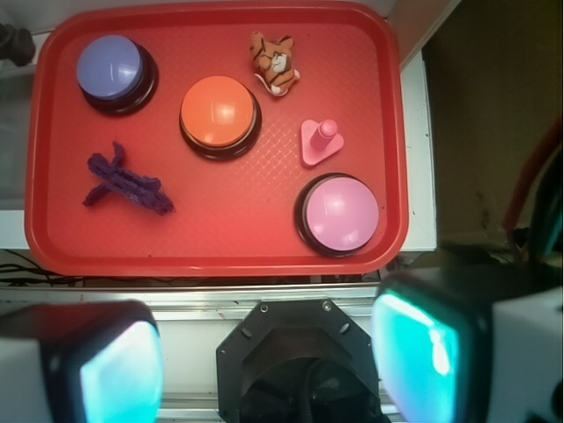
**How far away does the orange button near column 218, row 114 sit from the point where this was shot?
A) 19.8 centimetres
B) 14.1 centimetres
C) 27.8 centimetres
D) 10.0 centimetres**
C) 27.8 centimetres

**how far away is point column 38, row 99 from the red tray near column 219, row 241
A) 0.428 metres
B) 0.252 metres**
B) 0.252 metres

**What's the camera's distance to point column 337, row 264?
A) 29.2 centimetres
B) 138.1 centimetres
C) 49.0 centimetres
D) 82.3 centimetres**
A) 29.2 centimetres

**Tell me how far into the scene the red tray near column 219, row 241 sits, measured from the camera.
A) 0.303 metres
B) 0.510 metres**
A) 0.303 metres

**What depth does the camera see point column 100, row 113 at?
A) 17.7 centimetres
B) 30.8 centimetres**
B) 30.8 centimetres

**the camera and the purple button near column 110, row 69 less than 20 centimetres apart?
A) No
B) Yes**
A) No

